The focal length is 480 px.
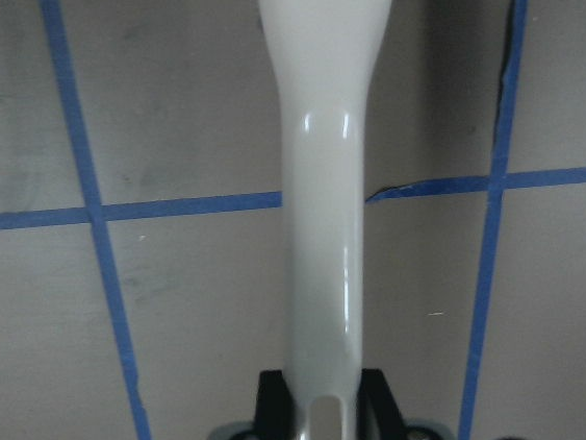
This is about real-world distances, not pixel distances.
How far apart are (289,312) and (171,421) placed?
252mm

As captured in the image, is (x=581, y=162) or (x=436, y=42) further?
(x=581, y=162)

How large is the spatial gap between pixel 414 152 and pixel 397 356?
144mm

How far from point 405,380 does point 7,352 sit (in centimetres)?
27.1

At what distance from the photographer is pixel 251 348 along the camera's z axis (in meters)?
0.32

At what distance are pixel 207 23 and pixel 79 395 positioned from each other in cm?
25.8

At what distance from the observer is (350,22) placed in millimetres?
129

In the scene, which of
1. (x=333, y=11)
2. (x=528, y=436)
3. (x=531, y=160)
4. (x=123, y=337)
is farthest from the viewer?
(x=528, y=436)

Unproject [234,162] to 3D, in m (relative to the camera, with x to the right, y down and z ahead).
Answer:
(-0.033, -0.033, 0.275)

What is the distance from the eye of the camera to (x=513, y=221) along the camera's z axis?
0.985 feet

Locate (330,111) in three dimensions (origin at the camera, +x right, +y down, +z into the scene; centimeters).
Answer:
(1.0, -3.0, 13.2)

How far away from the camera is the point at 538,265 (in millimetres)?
313

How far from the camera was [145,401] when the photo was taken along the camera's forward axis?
1.100 ft

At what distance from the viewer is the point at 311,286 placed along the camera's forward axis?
0.14m

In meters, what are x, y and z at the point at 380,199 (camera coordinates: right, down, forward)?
(0.052, -0.012, 0.289)

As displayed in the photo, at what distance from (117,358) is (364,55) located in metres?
0.27

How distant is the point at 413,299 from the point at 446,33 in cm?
16.2

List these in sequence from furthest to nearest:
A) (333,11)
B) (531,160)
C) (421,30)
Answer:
(531,160) > (421,30) > (333,11)

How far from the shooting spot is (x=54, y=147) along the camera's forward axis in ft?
0.87

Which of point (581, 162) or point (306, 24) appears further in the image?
point (581, 162)

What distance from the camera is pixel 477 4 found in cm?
25.0

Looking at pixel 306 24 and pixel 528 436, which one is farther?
pixel 528 436

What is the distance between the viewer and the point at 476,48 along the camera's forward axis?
25.8 cm
